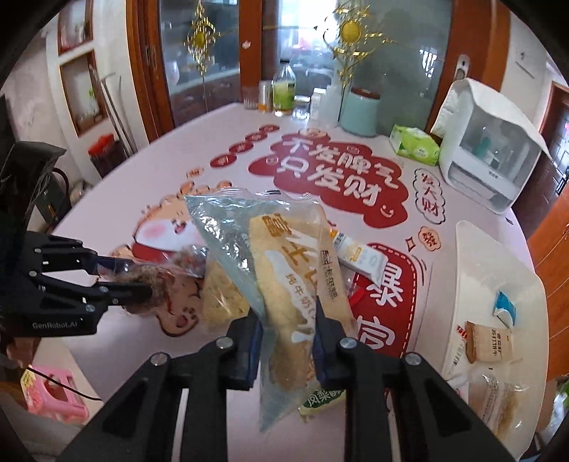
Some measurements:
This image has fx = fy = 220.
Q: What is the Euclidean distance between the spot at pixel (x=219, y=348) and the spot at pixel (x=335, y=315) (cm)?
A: Around 10.7 centimetres.
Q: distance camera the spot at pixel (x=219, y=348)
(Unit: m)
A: That's 0.074 metres.
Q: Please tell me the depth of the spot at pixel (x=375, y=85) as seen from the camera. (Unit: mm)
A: Maybe 482 millimetres.
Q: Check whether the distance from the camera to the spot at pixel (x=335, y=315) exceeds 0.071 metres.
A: Yes
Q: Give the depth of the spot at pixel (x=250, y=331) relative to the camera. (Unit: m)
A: It's about 0.087 metres away.
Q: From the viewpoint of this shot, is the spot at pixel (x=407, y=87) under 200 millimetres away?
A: No
